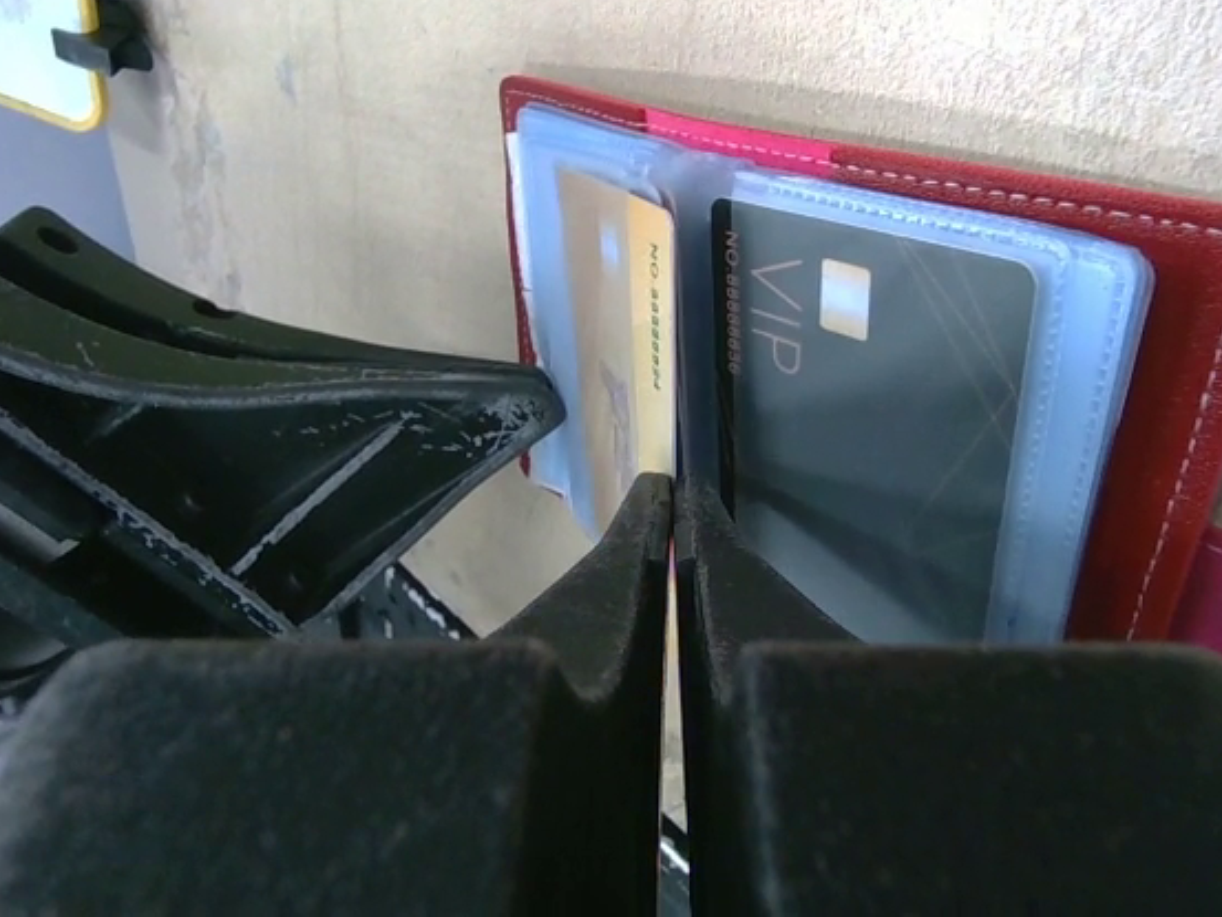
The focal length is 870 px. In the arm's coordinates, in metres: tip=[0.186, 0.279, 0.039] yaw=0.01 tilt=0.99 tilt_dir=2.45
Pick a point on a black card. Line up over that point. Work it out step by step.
Black card: pixel (873, 348)
Spot straight below the gripper: (723, 472)
Error right in the picture ≈ 0.032 m
Error up in the picture ≈ 0.030 m
Picture right, in the arm's axes = (cos(yaw), sin(yaw)) = (cos(0.01), sin(0.01)) = (1.000, 0.010)
Picture up, in the arm's axes = (-sin(yaw), cos(yaw)) = (-0.010, 1.000)
Move = error right × picture right + error up × picture up = 0.032 × (1.000, 0.010) + 0.030 × (-0.010, 1.000) = (0.032, 0.030) m
Target = tip + move = (0.186, 0.279) + (0.032, 0.030) = (0.218, 0.309) m
Distance to move = √(0.032² + 0.030²) = 0.044 m
Lined up before moving (within 0.02 m)? 0.044 ≥ 0.02, so no
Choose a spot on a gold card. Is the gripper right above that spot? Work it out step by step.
Gold card: pixel (617, 233)
Spot straight below the gripper: (723, 472)
Error right in the picture ≈ -0.023 m
Error up in the picture ≈ 0.040 m
Picture right, in the arm's axes = (cos(yaw), sin(yaw)) = (cos(0.01), sin(0.01)) = (1.000, 0.010)
Picture up, in the arm's axes = (-sin(yaw), cos(yaw)) = (-0.010, 1.000)
Move = error right × picture right + error up × picture up = -0.023 × (1.000, 0.010) + 0.040 × (-0.010, 1.000) = (-0.023, 0.040) m
Target = tip + move = (0.186, 0.279) + (-0.023, 0.040) = (0.163, 0.319) m
Distance to move = √((-0.023)² + 0.040²) = 0.046 m
Lined up (within 0.02 m)? 0.046 ≥ 0.02, so no
